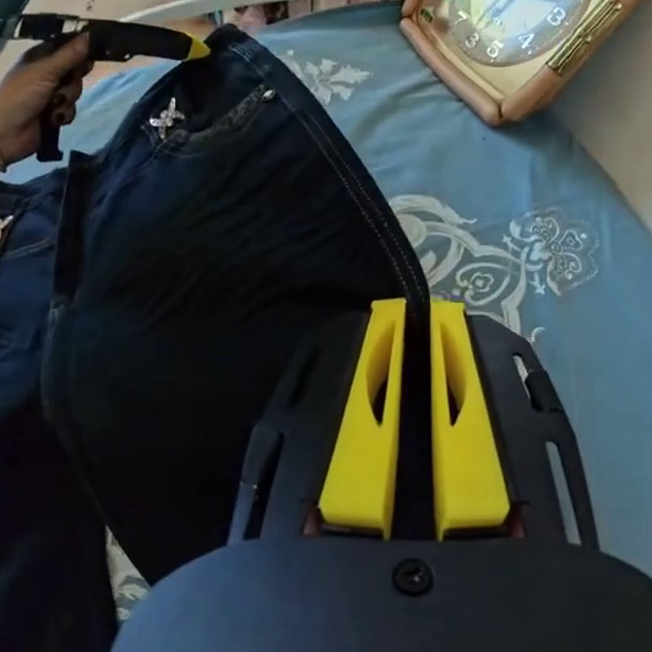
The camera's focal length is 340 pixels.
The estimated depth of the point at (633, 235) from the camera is 254 millimetres.
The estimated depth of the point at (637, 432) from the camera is 191 millimetres.
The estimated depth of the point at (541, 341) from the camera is 229 millimetres.
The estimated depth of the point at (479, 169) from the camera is 290 millimetres.
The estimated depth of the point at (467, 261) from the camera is 255 millimetres.
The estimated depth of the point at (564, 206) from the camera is 270 millimetres.
